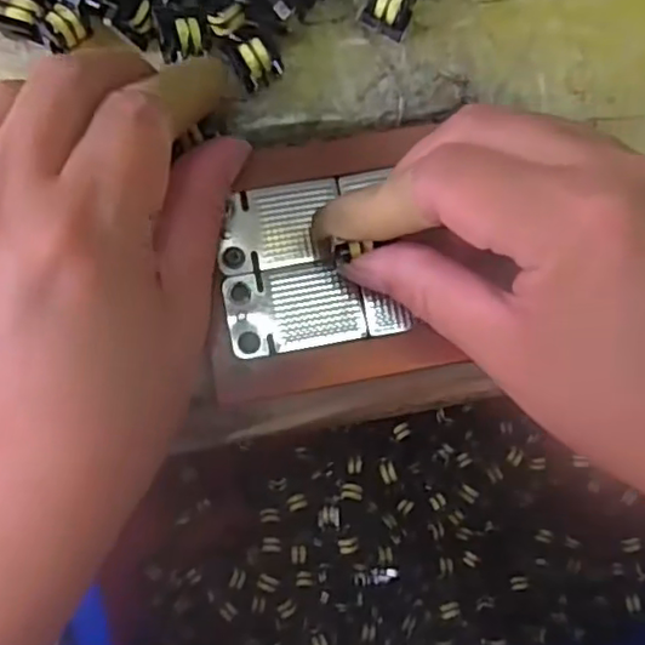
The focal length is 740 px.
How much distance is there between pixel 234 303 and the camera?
220 mm

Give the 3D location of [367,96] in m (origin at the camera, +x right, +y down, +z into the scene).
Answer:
(0.015, -0.069, 0.229)

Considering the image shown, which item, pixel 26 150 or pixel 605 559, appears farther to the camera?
pixel 605 559

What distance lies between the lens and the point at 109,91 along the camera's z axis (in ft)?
0.601

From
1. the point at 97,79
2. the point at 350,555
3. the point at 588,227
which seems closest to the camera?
the point at 588,227

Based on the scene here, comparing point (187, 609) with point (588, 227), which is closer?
point (588, 227)

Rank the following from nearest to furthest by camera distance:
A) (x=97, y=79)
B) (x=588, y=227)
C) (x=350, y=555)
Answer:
(x=588, y=227) < (x=97, y=79) < (x=350, y=555)

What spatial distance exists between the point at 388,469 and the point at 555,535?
0.097 metres

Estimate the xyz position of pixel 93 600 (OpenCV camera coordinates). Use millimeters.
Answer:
(-101, 124, 327)

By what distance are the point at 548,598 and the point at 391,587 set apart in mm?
87

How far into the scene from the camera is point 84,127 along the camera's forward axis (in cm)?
17.6

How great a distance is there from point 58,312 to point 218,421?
85mm

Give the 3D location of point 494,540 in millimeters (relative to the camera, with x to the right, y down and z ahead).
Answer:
(89, 112, 374)

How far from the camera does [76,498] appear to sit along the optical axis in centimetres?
17.7

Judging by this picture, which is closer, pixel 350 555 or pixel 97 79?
pixel 97 79

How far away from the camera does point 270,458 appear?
0.373 metres

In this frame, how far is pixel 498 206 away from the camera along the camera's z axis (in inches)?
6.59

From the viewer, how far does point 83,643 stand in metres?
0.316

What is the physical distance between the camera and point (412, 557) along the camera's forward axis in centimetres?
36.3

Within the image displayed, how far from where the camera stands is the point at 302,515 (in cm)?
37.3

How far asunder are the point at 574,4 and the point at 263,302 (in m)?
0.138

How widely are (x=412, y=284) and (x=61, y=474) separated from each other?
10.1 cm

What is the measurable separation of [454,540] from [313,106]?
23.8 centimetres
